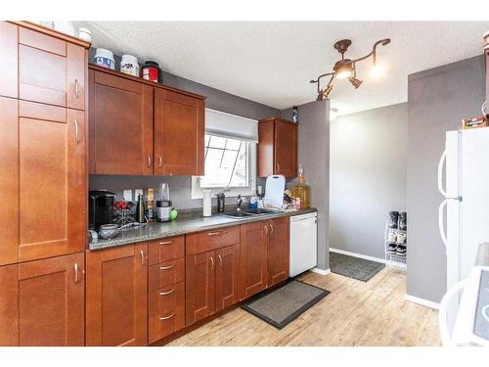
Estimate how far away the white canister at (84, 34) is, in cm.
149.5
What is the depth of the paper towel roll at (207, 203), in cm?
256.6
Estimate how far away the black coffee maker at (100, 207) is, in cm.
169.8
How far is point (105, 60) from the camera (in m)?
1.783
